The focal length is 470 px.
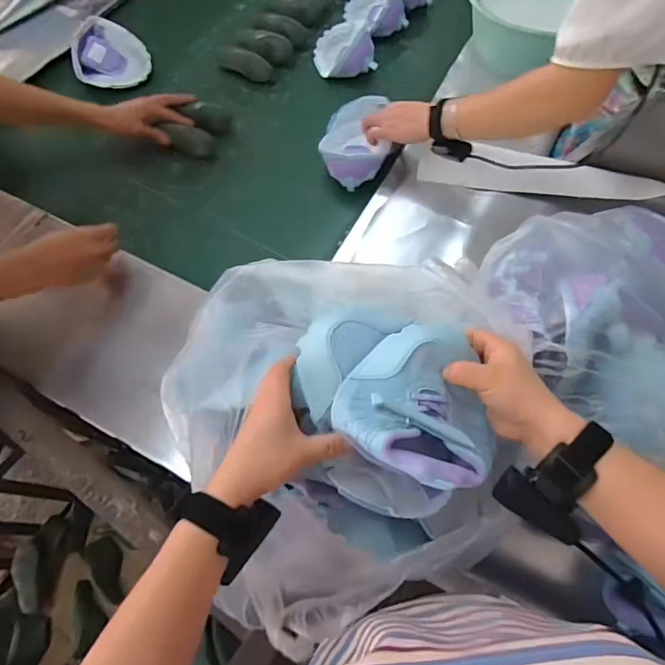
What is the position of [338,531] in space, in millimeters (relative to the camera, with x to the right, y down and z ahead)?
(8, 188, 461)

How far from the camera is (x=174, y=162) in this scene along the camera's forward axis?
90.2 cm

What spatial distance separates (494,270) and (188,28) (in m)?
0.96

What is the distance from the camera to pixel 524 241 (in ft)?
1.80

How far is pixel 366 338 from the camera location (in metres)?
0.45

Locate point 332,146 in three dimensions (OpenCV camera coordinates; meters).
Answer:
(0.002, -0.341, 0.849)

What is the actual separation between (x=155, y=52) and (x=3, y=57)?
1.038ft

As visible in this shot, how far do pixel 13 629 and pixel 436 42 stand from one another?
156.3cm

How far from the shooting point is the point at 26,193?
1018 mm

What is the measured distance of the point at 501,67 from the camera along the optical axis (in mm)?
969

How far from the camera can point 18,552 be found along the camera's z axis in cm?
109.4

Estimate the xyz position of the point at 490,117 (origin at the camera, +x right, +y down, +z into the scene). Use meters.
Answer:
(0.229, -0.312, 0.655)

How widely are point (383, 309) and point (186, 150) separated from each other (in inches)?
24.76

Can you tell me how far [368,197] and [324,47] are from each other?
41.0 cm

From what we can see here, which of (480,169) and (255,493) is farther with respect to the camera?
(480,169)

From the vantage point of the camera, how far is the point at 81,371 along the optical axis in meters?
0.84

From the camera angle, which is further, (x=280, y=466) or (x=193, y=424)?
(x=193, y=424)

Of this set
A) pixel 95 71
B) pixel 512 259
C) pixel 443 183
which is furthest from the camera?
pixel 95 71

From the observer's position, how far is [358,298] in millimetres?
504

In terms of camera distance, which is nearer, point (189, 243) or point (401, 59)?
point (189, 243)

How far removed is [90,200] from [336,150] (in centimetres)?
58.8

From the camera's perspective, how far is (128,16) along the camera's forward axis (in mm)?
1100

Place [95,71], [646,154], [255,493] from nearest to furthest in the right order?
[255,493] → [646,154] → [95,71]
